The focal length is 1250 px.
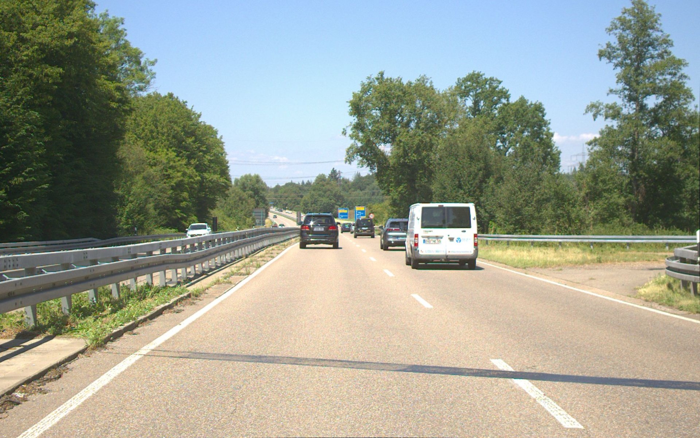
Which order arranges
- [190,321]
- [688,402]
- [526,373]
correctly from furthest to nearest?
1. [190,321]
2. [526,373]
3. [688,402]

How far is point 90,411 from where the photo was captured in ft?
31.3

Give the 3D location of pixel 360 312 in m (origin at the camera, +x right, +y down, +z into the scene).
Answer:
(0.21, 1.56, 19.96)

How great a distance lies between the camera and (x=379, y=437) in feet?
27.9

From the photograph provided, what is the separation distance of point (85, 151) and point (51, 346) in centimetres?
6281

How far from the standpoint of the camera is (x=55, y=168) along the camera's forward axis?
69.0 metres

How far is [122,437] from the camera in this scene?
8.50m

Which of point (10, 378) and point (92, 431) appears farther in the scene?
point (10, 378)

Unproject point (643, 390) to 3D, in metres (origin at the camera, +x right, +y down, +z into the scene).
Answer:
(2.57, 1.51, 10.83)

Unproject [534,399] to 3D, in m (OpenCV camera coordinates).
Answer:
(1.52, 1.50, 10.19)

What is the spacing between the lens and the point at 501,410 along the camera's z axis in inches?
383

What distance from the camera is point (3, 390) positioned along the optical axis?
10.1 meters

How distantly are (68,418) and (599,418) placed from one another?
398cm

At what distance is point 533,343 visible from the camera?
14924 millimetres

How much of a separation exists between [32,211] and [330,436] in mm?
53737

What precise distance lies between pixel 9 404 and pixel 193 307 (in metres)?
11.2

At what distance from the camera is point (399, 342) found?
587 inches

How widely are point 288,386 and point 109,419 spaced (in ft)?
6.85

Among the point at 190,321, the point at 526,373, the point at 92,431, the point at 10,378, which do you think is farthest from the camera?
the point at 190,321

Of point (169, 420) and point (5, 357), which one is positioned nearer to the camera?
point (169, 420)

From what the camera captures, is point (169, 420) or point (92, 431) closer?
point (92, 431)

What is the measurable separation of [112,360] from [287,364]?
1.81 meters

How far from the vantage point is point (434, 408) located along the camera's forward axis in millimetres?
9693
